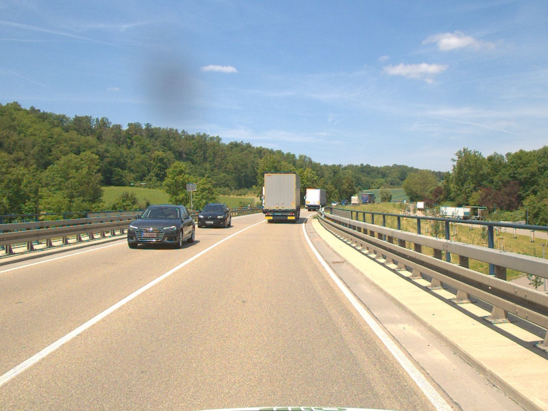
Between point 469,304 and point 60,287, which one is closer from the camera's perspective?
point 469,304

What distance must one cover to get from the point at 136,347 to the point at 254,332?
1.50m

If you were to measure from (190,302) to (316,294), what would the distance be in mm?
2304

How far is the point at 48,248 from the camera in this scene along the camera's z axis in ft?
57.5

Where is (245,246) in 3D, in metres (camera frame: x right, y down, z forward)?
(-1.05, 1.45, 20.47)

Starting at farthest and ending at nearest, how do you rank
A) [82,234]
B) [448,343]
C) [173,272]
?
[82,234] → [173,272] → [448,343]

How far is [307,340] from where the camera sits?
21.2 feet

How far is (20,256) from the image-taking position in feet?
49.5

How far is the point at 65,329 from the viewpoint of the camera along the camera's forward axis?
22.1 feet

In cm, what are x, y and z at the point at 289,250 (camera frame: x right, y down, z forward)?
(53, 148, 1884)

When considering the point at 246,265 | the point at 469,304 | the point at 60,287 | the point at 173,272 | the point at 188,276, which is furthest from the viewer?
the point at 246,265

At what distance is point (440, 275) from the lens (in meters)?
8.28

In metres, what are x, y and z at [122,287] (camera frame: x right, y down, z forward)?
(-2.79, 1.45, 10.20)

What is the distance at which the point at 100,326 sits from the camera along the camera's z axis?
699 cm

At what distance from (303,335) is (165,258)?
32.8ft

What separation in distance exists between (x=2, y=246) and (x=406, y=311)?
435 inches

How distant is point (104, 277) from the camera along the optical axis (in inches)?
459

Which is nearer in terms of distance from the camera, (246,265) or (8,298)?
(8,298)

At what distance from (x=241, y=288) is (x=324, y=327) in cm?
337

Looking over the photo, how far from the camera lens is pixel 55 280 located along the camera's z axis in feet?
36.5

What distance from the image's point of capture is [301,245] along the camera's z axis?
21394 millimetres

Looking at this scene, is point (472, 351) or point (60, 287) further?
point (60, 287)

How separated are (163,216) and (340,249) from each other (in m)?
7.61
